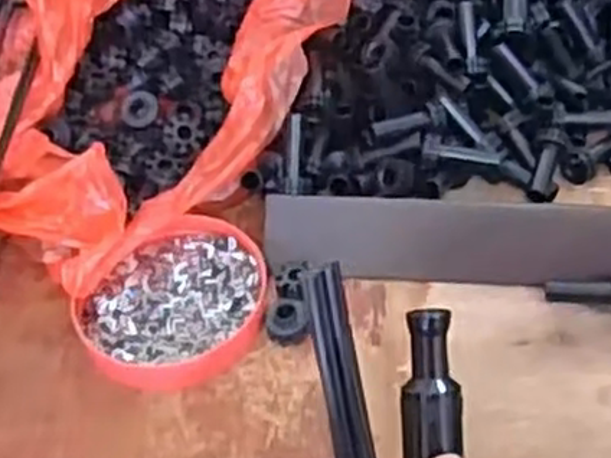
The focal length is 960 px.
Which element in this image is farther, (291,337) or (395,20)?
(395,20)

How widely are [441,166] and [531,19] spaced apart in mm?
103

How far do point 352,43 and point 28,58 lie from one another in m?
0.16

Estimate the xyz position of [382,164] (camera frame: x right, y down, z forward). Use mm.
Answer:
(37, -30, 456)

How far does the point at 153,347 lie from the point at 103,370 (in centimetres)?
2.2

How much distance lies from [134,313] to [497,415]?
0.16 meters

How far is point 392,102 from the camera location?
464 mm

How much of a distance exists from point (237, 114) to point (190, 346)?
0.343 feet

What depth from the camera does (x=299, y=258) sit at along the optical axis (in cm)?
44.1

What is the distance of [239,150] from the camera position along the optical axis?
1.433ft

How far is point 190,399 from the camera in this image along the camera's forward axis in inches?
16.28

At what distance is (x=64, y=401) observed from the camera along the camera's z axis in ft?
1.38

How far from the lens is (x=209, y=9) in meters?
0.54

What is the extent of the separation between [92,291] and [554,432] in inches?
8.02

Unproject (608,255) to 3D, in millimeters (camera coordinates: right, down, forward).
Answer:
(137, 13, 426)

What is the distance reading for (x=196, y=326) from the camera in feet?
1.41

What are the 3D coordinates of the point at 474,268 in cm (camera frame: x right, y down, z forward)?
(7.7, 1.8, 43.7)

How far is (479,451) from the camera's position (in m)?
0.39

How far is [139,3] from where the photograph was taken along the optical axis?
0.54m

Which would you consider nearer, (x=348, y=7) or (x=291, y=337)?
(x=291, y=337)
